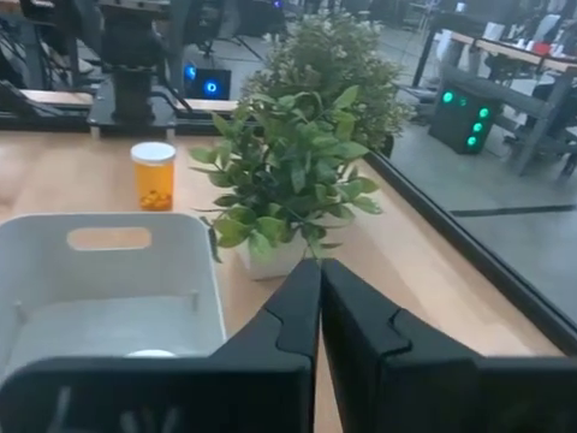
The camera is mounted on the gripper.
What's the depth of the point at x=429, y=286 in this frame? No need to be exact.
Answer: 408 millimetres
At what distance from the camera does the point at x=378, y=43 appear? No need to be exact.
Answer: 406 millimetres
Give the 3D distance separating the point at x=301, y=241 and the point at x=384, y=349. No need to be exact.
Answer: 284 millimetres
depth of the point at x=301, y=241
No need to be exact.
Answer: 345 millimetres
Compare the depth of the point at x=308, y=124 and the point at x=327, y=28. Which is farther?
Answer: the point at x=327, y=28
Figure out whether the point at x=546, y=343 or the point at x=384, y=349 is nearer the camera.
Answer: the point at x=384, y=349
Determine the distance from the point at x=378, y=43 to the point at x=308, y=124. No need to be exact.
Answer: 170 millimetres
